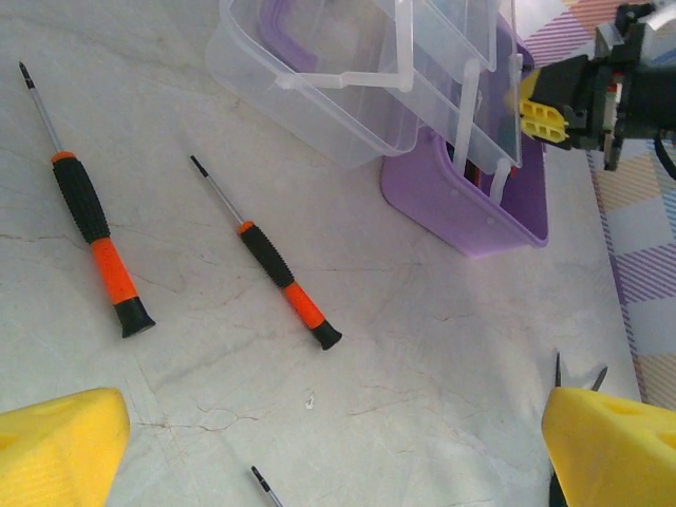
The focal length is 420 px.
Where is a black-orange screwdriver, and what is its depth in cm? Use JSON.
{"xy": [257, 242], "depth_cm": 25.2}
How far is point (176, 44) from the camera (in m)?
0.264
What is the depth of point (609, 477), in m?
0.073
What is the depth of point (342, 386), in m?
0.274
